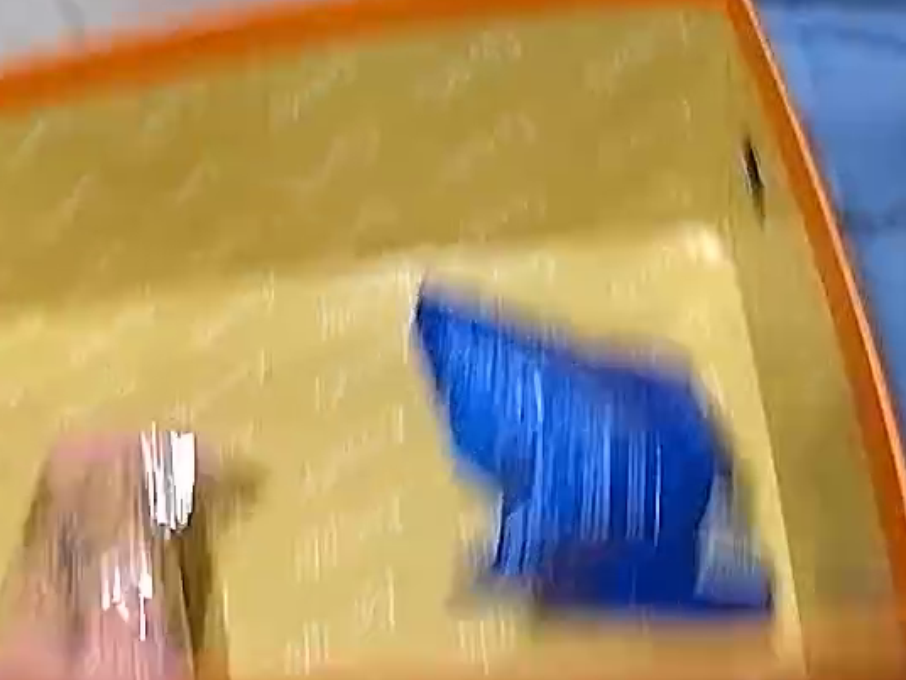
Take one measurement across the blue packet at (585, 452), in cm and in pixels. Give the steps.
Real size ≈ 6.4 cm
Edge pixels: (478, 482), (716, 418)
Size in pixels = √((716 − 478)² + (482 − 418)²) = 246 px
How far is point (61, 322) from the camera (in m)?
0.404
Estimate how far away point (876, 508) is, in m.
0.179
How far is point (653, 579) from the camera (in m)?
0.259
